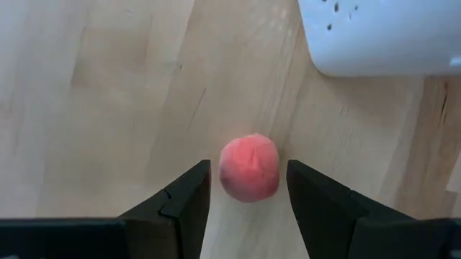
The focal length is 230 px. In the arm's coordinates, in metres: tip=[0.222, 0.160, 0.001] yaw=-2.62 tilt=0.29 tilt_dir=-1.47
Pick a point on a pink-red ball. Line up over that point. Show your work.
Pink-red ball: at (248, 167)
Where the gripper would land: (253, 172)
Gap right in the picture ≈ -0.002 m
Gap up in the picture ≈ 0.003 m
Picture right, in the arm's axes = (cos(yaw), sin(yaw)) = (cos(-2.62), sin(-2.62)) = (-0.867, -0.498)
Picture up, in the arm's axes = (-sin(yaw), cos(yaw)) = (0.498, -0.867)
Move = gap right × picture right + gap up × picture up = -0.002 × (-0.867, -0.498) + 0.003 × (0.498, -0.867) = (0.003, -0.002) m
New position = tip + move = (0.222, 0.160) + (0.003, -0.002) = (0.225, 0.158) m
Distance to move = √(0.003² + (-0.002)²) = 0.004 m
Already lined up (within 0.02 m)? 0.004 < 0.02, so yes
